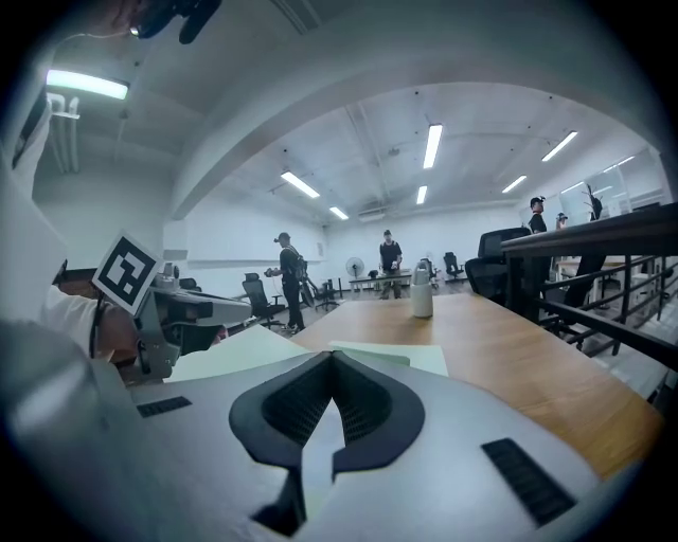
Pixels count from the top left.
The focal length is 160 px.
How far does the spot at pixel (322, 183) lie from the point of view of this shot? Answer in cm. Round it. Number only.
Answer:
378
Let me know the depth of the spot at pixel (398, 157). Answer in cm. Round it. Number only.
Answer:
319
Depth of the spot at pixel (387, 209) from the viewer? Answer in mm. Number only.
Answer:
5433
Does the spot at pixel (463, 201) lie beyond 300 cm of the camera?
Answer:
yes
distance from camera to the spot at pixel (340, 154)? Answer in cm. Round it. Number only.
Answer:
285
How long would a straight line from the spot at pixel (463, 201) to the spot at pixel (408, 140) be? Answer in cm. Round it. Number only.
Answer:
356
